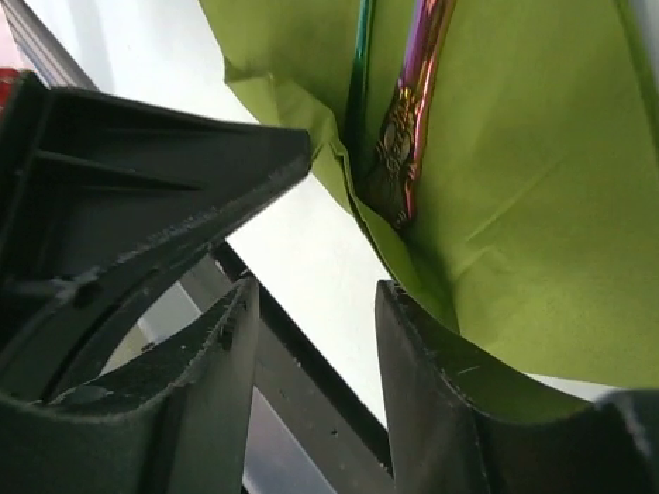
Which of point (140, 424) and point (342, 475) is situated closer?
point (140, 424)

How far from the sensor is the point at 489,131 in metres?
0.16

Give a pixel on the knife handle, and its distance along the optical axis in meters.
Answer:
(425, 52), 0.163 meters

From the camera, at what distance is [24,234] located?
15.5 cm

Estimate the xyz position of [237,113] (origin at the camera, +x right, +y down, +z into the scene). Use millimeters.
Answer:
(-50, -72, 294)

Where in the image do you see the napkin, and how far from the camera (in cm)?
(541, 206), 15.9 cm

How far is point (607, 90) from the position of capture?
0.417 ft

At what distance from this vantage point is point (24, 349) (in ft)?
0.48

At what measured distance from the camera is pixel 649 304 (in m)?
0.15

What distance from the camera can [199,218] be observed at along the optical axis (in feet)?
0.54

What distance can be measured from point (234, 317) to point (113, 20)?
14.01 inches

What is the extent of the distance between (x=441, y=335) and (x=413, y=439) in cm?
2.1

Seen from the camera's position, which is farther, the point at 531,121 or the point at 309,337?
the point at 309,337

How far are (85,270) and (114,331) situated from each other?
33 millimetres

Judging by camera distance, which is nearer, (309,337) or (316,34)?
(316,34)

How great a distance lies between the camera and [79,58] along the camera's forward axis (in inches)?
20.05

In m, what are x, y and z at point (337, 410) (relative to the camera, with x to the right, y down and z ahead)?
(0.005, 0.111, 0.381)

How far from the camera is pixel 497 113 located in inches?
6.13

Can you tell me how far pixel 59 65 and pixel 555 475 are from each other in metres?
0.67
